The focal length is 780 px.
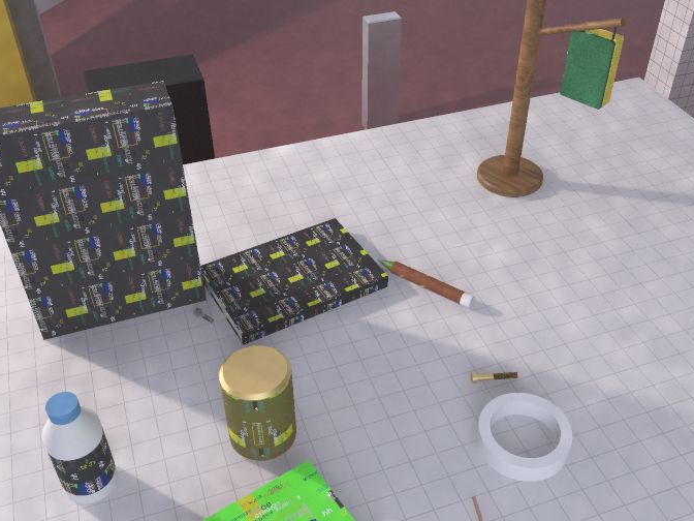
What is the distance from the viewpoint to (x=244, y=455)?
846 mm

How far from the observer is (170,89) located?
2125 millimetres

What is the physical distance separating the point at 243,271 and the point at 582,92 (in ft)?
1.721

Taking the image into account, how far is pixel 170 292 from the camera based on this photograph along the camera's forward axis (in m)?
1.012

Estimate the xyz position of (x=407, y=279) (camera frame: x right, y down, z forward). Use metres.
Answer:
(0.082, 0.026, 1.061)

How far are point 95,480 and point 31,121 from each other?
0.376m

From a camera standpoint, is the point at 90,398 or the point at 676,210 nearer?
the point at 90,398

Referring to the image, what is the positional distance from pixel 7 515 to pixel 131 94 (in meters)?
0.460

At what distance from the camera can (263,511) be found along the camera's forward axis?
2.550 ft

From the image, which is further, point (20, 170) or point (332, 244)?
point (332, 244)

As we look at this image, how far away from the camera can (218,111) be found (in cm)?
289.3

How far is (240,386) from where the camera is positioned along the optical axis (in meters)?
0.788

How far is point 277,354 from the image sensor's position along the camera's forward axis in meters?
0.820

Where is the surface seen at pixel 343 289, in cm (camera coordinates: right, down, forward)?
(-0.5, 3.9, 102.6)

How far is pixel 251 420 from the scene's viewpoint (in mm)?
800

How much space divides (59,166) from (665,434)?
0.729 metres

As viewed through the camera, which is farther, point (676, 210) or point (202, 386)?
point (676, 210)
